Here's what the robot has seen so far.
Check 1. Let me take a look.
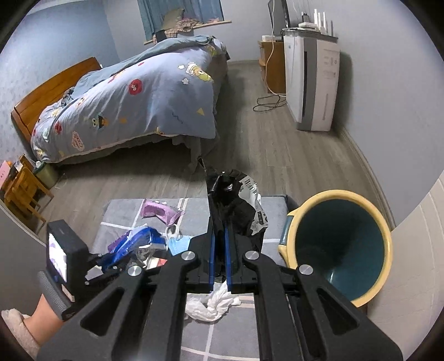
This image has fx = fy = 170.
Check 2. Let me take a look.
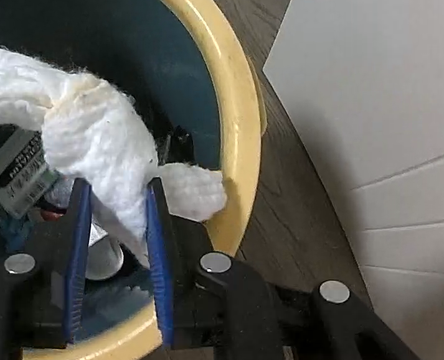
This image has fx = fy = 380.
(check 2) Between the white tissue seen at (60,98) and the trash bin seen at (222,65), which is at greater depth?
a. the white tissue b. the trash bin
b
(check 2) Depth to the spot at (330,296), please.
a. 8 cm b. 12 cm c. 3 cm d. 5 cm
a
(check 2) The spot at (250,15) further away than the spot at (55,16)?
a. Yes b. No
a
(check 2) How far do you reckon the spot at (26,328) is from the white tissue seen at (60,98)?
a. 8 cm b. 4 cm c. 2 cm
a
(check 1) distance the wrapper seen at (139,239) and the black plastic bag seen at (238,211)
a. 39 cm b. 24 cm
b
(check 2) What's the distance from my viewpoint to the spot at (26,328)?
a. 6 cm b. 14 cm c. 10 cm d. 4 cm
a
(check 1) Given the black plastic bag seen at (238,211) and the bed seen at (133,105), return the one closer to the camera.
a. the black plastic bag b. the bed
a
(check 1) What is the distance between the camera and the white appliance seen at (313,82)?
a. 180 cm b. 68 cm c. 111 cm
b
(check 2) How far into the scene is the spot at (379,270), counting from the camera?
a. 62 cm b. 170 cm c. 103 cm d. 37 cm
d
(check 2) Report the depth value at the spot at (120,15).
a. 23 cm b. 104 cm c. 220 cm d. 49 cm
a
